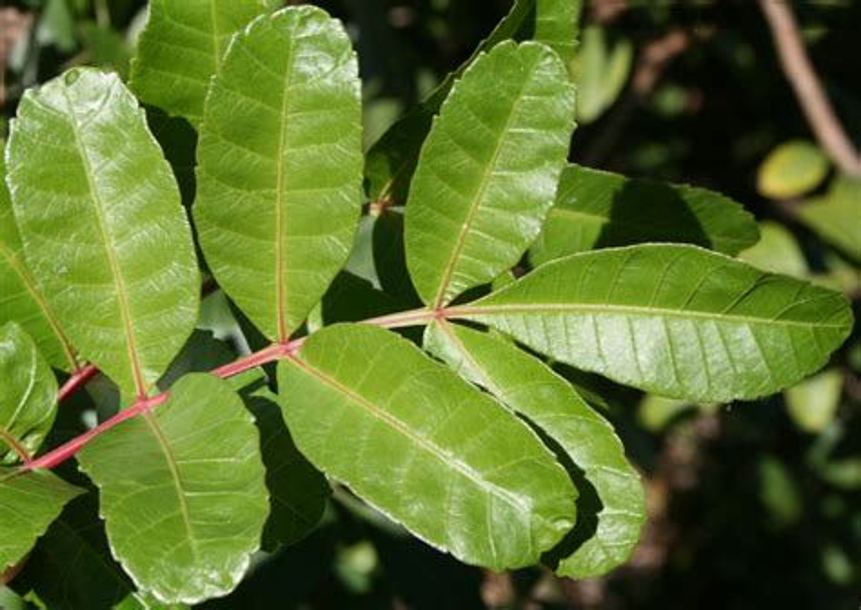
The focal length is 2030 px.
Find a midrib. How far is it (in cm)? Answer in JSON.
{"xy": [109, 256], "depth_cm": 27.7}
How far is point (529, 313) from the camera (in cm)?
28.4
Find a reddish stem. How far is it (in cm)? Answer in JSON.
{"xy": [222, 374], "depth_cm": 28.6}
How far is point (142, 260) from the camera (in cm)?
27.7
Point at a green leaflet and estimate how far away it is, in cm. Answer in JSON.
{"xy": [671, 322], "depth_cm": 27.8}
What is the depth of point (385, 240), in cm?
31.7
